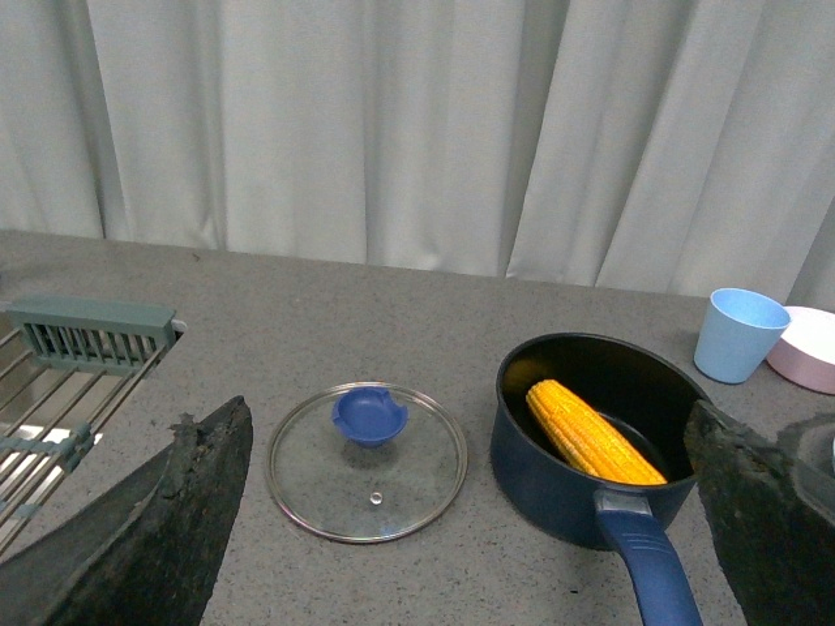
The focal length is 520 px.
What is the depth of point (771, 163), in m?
0.61
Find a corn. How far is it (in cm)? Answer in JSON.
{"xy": [594, 431], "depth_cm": 40.1}
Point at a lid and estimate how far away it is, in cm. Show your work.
Pixel: (313, 476)
Edge pixels: (265, 463), (467, 463)
Size in the image = 467 - 265 = 202 px
Real size ≈ 16.8 cm
Distance from the camera = focal length × real size / size in the image = 520 × 16.8 / 202 = 43.2 cm
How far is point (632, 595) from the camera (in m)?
0.36
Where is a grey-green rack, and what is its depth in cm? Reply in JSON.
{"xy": [78, 346], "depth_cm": 63.3}
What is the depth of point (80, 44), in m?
0.64
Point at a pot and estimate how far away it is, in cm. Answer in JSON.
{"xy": [548, 483], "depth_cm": 36.4}
